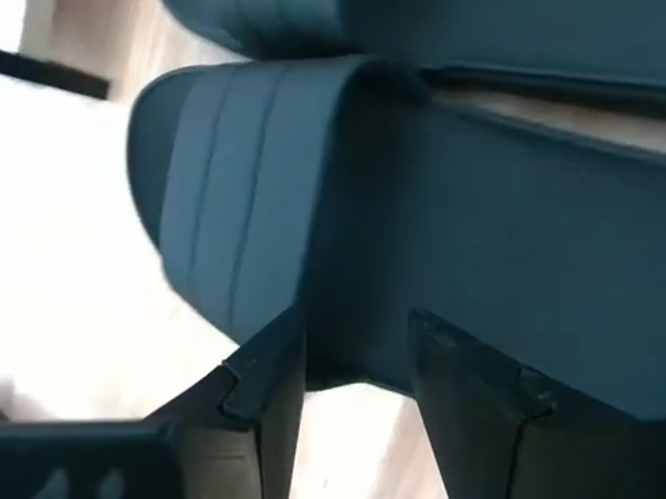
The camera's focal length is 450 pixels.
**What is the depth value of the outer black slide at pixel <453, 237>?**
About 5.0 inches.

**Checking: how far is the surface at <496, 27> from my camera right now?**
About 4.7 inches.

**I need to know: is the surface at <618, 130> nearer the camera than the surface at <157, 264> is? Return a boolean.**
True

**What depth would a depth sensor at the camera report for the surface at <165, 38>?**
About 8.3 inches.

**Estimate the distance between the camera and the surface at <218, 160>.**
About 5.0 inches.

